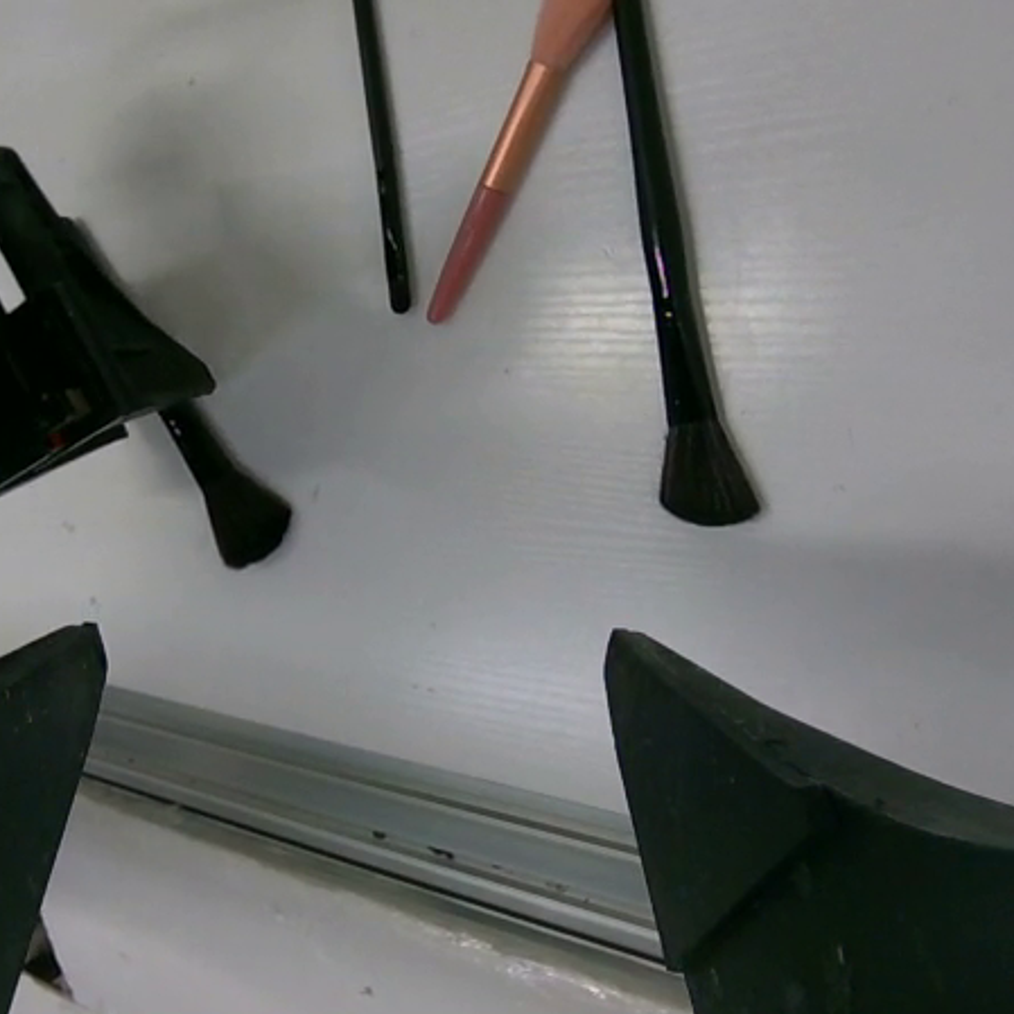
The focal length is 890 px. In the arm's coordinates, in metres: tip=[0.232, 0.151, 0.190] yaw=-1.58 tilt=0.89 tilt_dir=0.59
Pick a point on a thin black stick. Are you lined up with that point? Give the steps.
Thin black stick: pixel (371, 46)
Spot straight below the gripper: (670, 518)
Gap right in the image ≈ -0.110 m
Gap up in the image ≈ 0.162 m
Image right, in the arm's axes = (cos(yaw), sin(yaw)) = (cos(-1.58), sin(-1.58)) = (-0.009, -1.000)
Image up, in the arm's axes = (-sin(yaw), cos(yaw)) = (1.000, -0.009)
Move = gap right × image right + gap up × image up = -0.110 × (-0.009, -1.000) + 0.162 × (1.000, -0.009) = (0.163, 0.109) m
New position = tip + move = (0.232, 0.151) + (0.163, 0.109) = (0.395, 0.260) m
Distance to move = √(0.163² + 0.109²) = 0.196 m
Lined up (within 0.02 m)? 0.196 ≥ 0.02, so no
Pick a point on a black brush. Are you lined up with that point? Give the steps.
Black brush: pixel (251, 518)
Spot straight below the gripper: (670, 518)
Gap right in the image ≈ -0.172 m
Gap up in the image ≈ -0.013 m
Image right, in the arm's axes = (cos(yaw), sin(yaw)) = (cos(-1.58), sin(-1.58)) = (-0.009, -1.000)
Image up, in the arm's axes = (-sin(yaw), cos(yaw)) = (1.000, -0.009)
Move = gap right × image right + gap up × image up = -0.172 × (-0.009, -1.000) + (-0.013) × (1.000, -0.009) = (-0.011, 0.172) m
New position = tip + move = (0.232, 0.151) + (-0.011, 0.172) = (0.221, 0.323) m
Distance to move = √((-0.011)² + 0.172²) = 0.172 m
Lined up (within 0.02 m)? 0.172 ≥ 0.02, so no
